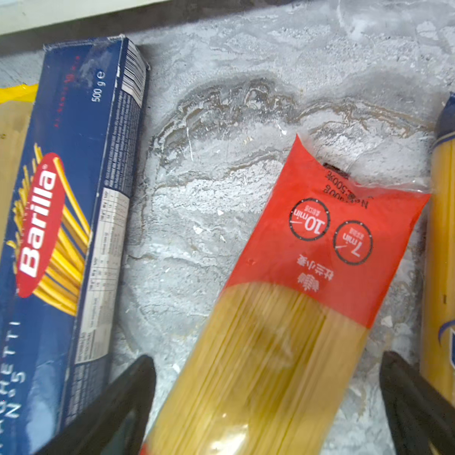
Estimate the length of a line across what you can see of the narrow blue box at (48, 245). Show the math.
Physical span ≈ 7.5 cm
Edge pixels: (5, 236), (120, 261)
Apparent span = sqrt((120 - 5)^2 + (261 - 236)^2) = 118 px
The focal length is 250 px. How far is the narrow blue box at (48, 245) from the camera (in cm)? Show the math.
Depth = focal length * physical span / apparent span = 250 * 7.5 / 118 = 15.9 cm
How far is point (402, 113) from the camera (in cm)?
16.8
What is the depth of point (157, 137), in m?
0.20
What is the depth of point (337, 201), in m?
0.13
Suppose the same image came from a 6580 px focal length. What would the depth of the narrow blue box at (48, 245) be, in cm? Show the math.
Depth = focal length * physical span / apparent span = 6580 * 7.5 / 118 = 418.2 cm
